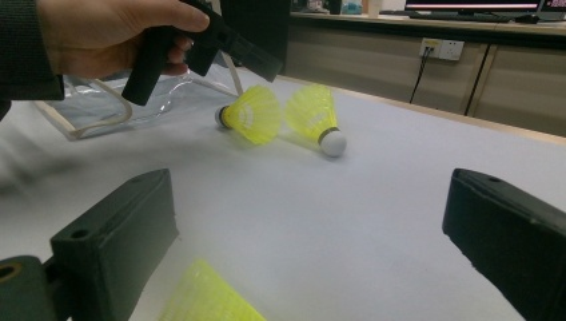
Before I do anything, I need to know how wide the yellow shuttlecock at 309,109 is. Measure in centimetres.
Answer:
4.8
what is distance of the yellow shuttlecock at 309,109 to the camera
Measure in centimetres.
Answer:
31.8
